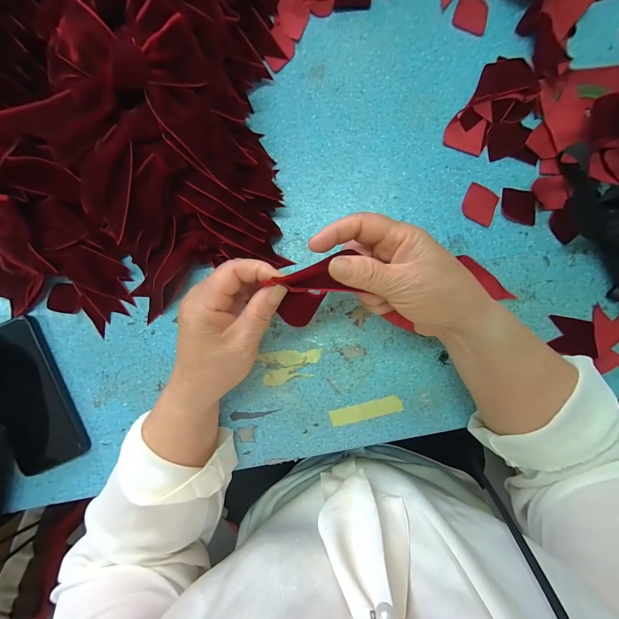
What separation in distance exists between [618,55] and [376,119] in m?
0.245

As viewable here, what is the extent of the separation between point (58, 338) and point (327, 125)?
37.3 cm

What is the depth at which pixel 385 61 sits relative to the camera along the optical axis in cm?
28.4

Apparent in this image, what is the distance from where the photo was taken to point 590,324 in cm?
27.8

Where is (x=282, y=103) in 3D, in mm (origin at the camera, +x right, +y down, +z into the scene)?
(-29, -219, 289)

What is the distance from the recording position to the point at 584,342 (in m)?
0.280

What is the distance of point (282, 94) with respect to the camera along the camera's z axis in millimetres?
289

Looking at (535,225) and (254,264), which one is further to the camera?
(535,225)

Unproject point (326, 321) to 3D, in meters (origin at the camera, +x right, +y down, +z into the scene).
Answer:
(0.018, 0.013, 0.291)

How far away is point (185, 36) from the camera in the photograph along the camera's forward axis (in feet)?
0.634

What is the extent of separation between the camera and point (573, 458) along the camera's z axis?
214 millimetres

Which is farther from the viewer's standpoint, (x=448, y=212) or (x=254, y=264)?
(x=448, y=212)

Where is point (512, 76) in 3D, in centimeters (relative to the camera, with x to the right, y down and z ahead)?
(20.1, -23.1, 26.8)

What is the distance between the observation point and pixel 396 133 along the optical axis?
11.20 inches

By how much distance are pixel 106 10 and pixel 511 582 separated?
0.494m

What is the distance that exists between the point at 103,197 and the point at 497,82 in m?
0.382

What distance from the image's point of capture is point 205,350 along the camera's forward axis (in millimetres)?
200

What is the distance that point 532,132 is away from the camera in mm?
274

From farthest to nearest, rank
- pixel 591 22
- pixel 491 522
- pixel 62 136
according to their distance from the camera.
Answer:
pixel 591 22, pixel 491 522, pixel 62 136

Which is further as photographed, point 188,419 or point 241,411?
point 241,411

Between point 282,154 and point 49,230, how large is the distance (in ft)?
0.771

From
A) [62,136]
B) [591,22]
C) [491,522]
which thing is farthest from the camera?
[591,22]

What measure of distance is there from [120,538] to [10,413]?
203 mm
